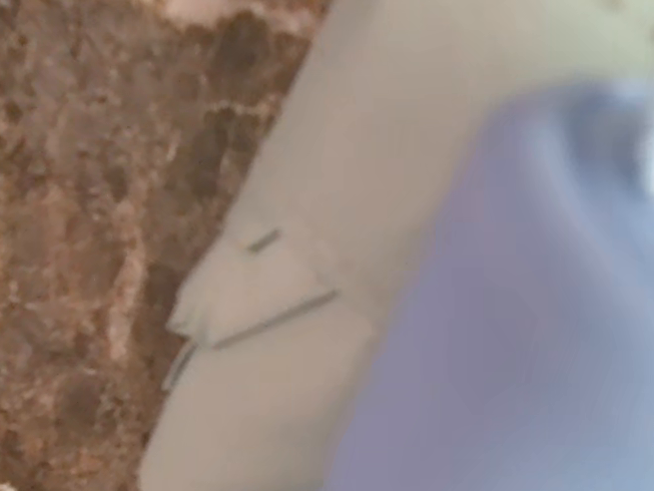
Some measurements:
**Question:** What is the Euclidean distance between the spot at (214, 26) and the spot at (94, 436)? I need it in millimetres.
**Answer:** 62 millimeters

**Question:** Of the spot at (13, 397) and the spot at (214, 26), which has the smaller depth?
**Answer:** the spot at (214, 26)

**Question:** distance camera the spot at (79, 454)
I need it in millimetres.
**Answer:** 112 millimeters

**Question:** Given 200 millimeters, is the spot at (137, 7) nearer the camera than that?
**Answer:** yes

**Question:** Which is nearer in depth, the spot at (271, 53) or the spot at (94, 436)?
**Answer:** the spot at (271, 53)

